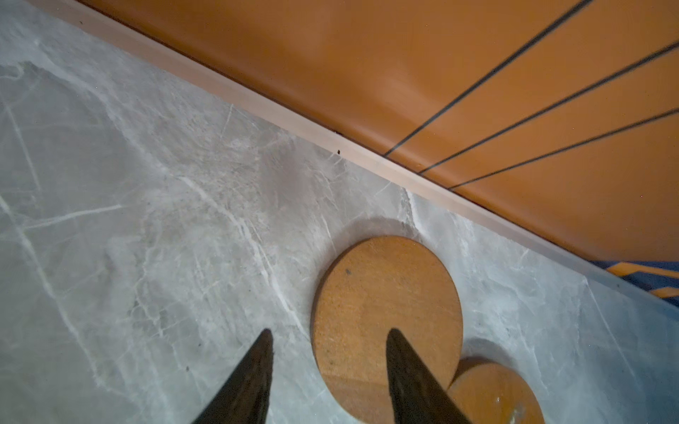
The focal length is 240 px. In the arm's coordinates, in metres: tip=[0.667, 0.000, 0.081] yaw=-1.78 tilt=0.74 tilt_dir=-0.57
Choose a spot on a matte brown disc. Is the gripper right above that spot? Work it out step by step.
Matte brown disc: pixel (387, 286)
Spot straight below the gripper: (299, 315)
Gap right in the picture ≈ 0.058 m
Gap up in the picture ≈ 0.015 m
Picture right, in the arm's axes = (cos(yaw), sin(yaw)) = (cos(-1.78), sin(-1.78)) = (-0.208, -0.978)
Picture up, in the arm's axes = (-sin(yaw), cos(yaw)) = (0.978, -0.208)
Move = gap right × picture right + gap up × picture up = 0.058 × (-0.208, -0.978) + 0.015 × (0.978, -0.208) = (0.003, -0.060) m
New position = tip + move = (0.667, 0.000) + (0.003, -0.060) = (0.670, -0.060) m
Length of the move = √(0.003² + (-0.060)²) = 0.060 m
Lined up (within 0.02 m)? 0.060 ≥ 0.02, so no
